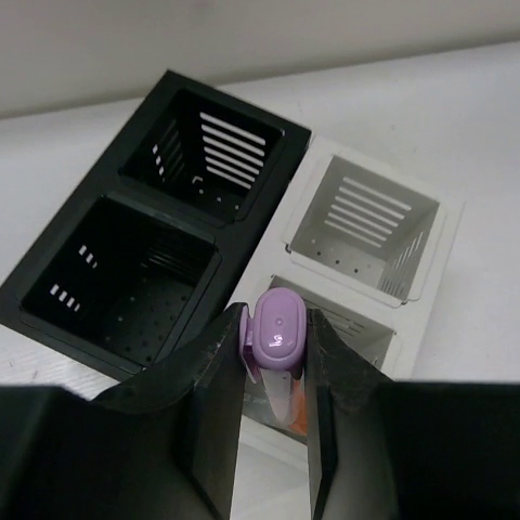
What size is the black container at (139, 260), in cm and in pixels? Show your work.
Real size ≈ 18.3 cm
Opposite edges: (68, 354), (256, 108)
Apparent size = √((256 − 68)² + (354 − 108)²) = 310 px
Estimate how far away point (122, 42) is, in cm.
36.3
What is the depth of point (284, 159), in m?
0.264
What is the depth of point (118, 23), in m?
0.347
